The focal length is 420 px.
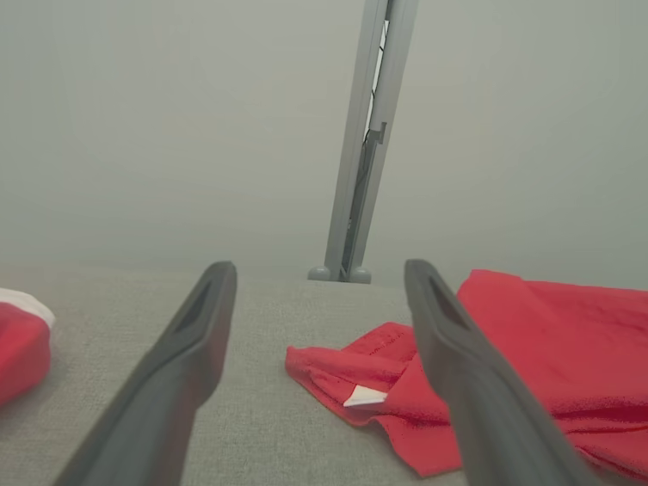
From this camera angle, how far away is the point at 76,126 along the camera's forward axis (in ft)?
1.88

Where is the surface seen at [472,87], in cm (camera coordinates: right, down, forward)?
(22.1, -23.1, 61.2)

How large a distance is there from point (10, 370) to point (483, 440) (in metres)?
0.25

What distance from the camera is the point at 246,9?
533 mm

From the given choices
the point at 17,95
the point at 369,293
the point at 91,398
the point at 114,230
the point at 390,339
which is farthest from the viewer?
the point at 114,230

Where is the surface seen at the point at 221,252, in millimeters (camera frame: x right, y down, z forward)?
(-166, 15, 687)

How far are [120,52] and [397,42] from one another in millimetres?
375

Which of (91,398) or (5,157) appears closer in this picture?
(91,398)

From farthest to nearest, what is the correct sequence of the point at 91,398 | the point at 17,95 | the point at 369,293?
the point at 17,95, the point at 369,293, the point at 91,398

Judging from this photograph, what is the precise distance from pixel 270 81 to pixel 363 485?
1.656 ft

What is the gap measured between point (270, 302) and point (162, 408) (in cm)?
33.0

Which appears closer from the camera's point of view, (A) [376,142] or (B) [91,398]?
(B) [91,398]

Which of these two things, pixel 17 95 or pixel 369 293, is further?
pixel 17 95

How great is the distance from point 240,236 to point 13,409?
17.78 inches

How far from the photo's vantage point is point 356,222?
2.301ft

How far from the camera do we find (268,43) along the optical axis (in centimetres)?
55.5

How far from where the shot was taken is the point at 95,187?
24.32 inches

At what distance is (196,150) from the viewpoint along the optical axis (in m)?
0.61

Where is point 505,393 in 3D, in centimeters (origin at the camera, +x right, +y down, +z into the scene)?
(2.9, 2.4, 6.9)

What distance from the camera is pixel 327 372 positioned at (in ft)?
0.96

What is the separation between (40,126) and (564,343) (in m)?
0.67

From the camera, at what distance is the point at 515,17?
57.1 cm

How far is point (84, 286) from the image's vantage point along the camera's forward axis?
38.1cm
